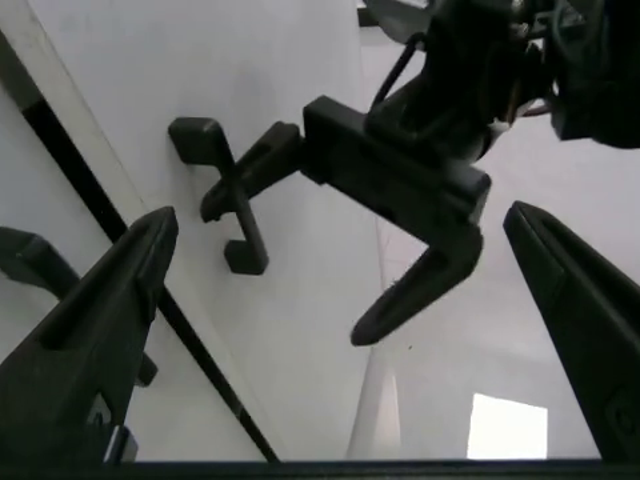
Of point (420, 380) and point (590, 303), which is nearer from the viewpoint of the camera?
point (590, 303)

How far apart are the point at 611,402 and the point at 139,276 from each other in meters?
0.101

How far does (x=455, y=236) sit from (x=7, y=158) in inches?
7.86

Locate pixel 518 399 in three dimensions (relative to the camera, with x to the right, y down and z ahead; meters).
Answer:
(0.330, 0.267, 0.730)

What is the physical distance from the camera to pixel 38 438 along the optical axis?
61 millimetres

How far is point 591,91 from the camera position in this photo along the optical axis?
235mm

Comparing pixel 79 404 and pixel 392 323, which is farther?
pixel 392 323

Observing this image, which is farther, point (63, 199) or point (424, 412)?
point (424, 412)

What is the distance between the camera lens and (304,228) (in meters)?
0.428

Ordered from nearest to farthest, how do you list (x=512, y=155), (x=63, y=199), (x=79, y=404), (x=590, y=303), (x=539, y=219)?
(x=79, y=404) → (x=590, y=303) → (x=539, y=219) → (x=63, y=199) → (x=512, y=155)

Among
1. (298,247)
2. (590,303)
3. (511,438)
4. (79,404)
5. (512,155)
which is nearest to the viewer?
(79,404)

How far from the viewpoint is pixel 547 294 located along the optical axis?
4.21 inches

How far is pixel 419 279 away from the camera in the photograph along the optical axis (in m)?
0.230

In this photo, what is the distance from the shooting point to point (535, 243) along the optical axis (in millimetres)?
111

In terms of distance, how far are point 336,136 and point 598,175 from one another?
1.040m

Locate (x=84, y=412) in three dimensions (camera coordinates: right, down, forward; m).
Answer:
(-0.040, 0.029, 0.072)

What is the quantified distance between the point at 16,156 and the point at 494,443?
744 mm

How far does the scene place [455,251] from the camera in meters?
0.220

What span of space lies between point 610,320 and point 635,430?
0.020 meters

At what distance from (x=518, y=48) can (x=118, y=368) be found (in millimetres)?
244

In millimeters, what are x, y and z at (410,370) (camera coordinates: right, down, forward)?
(162, 237, 794)

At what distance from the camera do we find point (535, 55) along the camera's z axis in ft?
0.797

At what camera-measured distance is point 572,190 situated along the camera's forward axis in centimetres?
102.2
